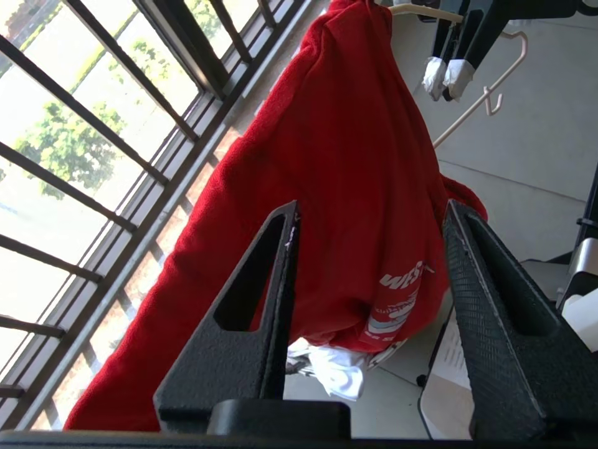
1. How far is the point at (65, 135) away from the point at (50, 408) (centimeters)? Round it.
approx. 56 cm
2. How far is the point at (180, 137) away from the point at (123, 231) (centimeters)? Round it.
approx. 26 cm
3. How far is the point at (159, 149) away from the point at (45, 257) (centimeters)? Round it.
approx. 34 cm
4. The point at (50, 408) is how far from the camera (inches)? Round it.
approx. 34 in
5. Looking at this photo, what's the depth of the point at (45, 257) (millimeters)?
approx. 791 mm
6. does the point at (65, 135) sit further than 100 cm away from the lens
no
